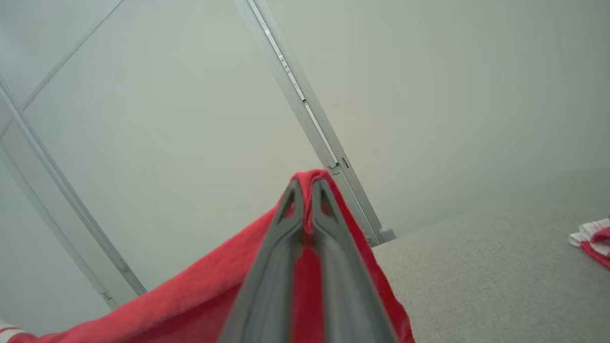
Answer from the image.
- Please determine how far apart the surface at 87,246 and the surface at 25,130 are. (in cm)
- Estimated: 46.6 cm.
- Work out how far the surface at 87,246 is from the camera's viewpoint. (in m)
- Looks like 0.868 m.
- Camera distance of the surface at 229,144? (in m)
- Its depth is about 0.682 m.
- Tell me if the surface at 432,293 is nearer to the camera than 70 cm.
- yep
